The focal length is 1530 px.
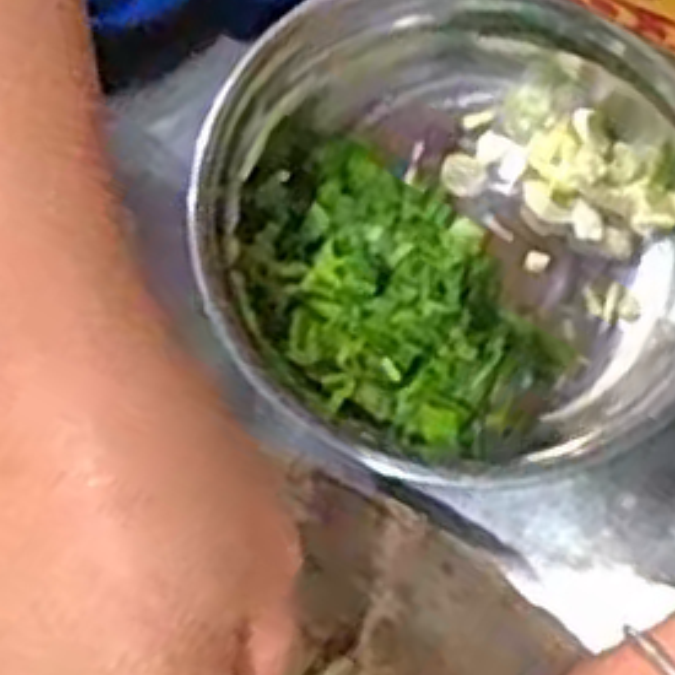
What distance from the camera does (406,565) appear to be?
1.484 feet

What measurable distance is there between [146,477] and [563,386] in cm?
22.1

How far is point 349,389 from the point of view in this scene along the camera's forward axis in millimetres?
500

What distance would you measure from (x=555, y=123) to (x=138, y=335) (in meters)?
0.252

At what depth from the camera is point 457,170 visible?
1.789 feet

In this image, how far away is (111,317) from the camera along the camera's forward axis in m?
0.330

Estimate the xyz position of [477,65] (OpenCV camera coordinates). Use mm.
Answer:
(50, -98, 544)

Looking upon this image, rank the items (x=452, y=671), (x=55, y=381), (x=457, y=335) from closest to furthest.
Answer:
(x=55, y=381) < (x=452, y=671) < (x=457, y=335)

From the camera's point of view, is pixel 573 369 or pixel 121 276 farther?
pixel 573 369

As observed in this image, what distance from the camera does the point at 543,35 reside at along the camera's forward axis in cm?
54.9

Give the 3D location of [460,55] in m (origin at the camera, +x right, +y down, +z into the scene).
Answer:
(0.044, -0.101, 0.543)

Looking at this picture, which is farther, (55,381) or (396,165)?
(396,165)

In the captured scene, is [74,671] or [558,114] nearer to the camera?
[74,671]

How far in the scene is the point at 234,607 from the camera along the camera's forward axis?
33.9cm

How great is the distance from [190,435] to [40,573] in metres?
0.042

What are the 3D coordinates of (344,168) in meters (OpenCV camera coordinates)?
(0.003, -0.059, 0.537)

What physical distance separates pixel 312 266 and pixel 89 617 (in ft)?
0.671

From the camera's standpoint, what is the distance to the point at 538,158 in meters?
0.539

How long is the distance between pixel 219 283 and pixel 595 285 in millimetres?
134

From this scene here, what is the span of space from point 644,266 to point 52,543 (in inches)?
10.37

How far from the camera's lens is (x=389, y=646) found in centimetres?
44.8

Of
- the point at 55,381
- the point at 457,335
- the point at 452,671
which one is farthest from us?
the point at 457,335

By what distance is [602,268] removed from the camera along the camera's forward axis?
0.534m
